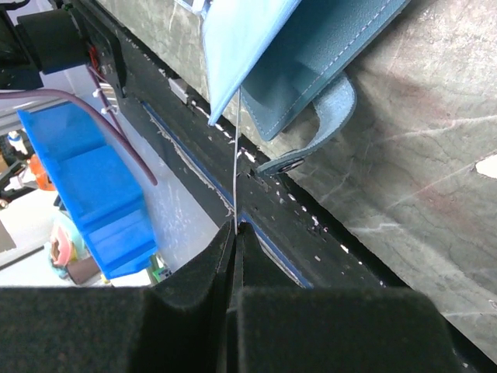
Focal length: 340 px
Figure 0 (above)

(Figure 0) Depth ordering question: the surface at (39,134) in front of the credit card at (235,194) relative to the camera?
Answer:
No.
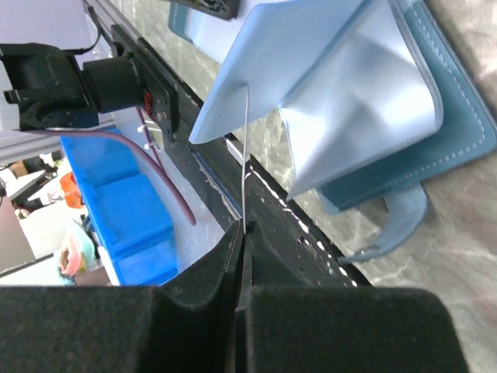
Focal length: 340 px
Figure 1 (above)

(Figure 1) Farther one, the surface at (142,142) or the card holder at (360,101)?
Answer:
Of the surface at (142,142) and the card holder at (360,101), the one sitting further away is the surface at (142,142).
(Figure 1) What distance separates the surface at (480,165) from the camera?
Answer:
In camera coordinates, the surface at (480,165) has a depth of 4.8 inches.
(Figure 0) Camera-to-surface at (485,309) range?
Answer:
As far as I can tell, the surface at (485,309) is 4.9 inches from the camera.
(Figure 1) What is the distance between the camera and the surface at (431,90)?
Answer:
The camera is separated from the surface at (431,90) by 4.6 inches.
